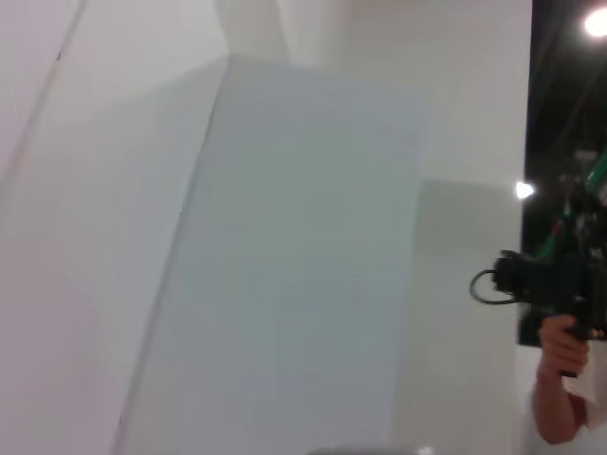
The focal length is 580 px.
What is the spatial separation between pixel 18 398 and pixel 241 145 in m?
0.589

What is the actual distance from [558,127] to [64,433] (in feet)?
17.286

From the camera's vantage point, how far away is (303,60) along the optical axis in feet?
6.121

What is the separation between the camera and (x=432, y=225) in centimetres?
225.9

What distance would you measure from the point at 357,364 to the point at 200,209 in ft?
1.235

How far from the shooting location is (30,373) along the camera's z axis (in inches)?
25.35

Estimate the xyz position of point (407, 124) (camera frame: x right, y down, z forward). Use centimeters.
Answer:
(20.4, -19.6, 107.3)

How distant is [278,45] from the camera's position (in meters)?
1.555

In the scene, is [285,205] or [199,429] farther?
[285,205]

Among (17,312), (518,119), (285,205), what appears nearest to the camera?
(17,312)

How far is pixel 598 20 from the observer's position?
4056 mm

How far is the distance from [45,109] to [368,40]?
2277 mm

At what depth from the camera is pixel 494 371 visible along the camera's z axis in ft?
6.188

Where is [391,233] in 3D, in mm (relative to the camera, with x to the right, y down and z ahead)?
(159, 6, 973)

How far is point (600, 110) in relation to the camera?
4791 millimetres

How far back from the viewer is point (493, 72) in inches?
98.68

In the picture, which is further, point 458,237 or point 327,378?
point 458,237

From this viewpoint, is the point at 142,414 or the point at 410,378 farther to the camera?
the point at 410,378

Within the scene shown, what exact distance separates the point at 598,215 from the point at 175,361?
892 mm

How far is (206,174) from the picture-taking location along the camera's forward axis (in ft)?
3.414

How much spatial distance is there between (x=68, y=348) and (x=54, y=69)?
1.079 feet

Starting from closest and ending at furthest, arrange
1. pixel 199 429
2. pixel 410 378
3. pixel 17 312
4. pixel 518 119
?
pixel 17 312 < pixel 199 429 < pixel 410 378 < pixel 518 119

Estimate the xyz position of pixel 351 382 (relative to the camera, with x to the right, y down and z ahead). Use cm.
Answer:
(8.1, 22.9, 86.8)
